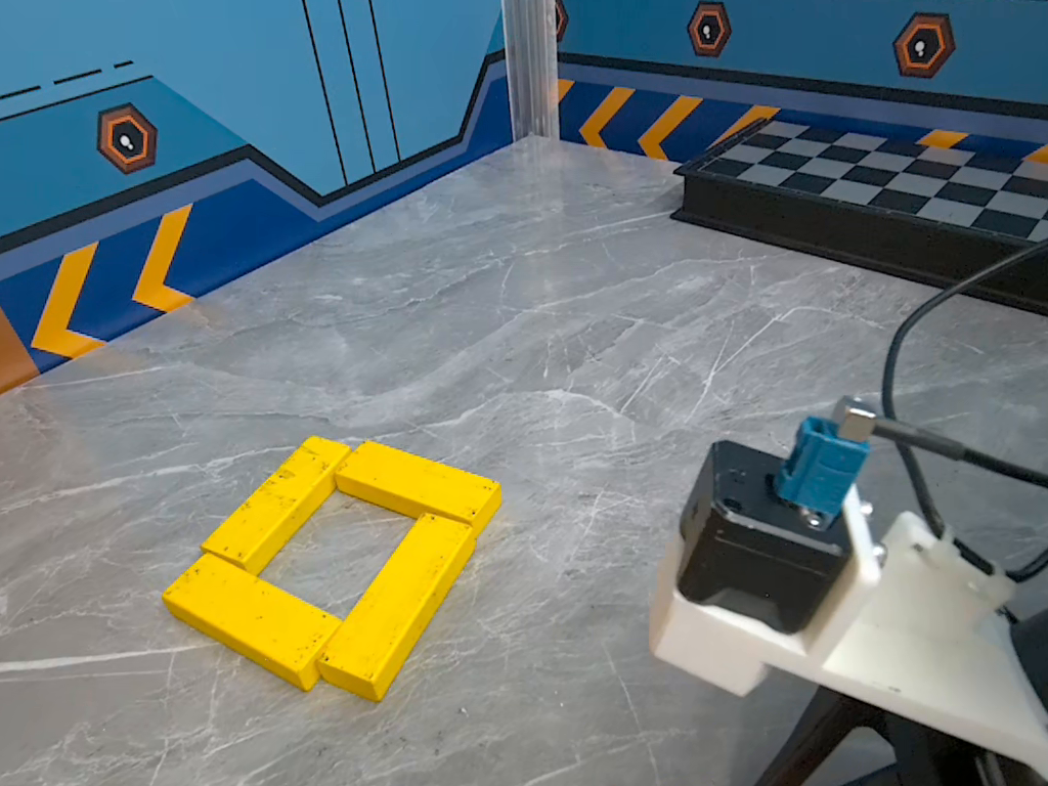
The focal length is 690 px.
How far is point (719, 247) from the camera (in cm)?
57.3
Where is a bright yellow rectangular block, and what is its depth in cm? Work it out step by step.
Position in the image: (390, 618)
Endpoints: (344, 687), (449, 519)
Apparent span = sqrt((449 - 344)^2 + (687 - 519)^2) = 198 px
Physical span: about 9.2 cm
Depth = focal length * physical span / apparent span = 690 * 9.2 / 198 = 32.1 cm
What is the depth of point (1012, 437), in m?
0.39
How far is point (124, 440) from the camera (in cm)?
44.3
